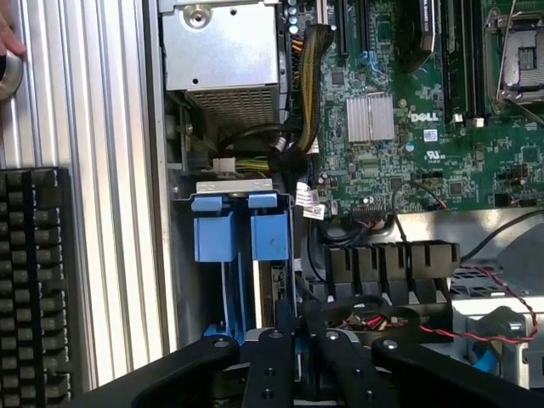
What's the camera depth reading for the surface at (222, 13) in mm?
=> 183 mm
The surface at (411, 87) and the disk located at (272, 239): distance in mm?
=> 233 mm
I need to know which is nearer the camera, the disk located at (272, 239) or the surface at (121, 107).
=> the disk located at (272, 239)
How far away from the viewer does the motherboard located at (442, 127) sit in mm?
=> 326 mm
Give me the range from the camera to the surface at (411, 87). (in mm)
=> 325 mm
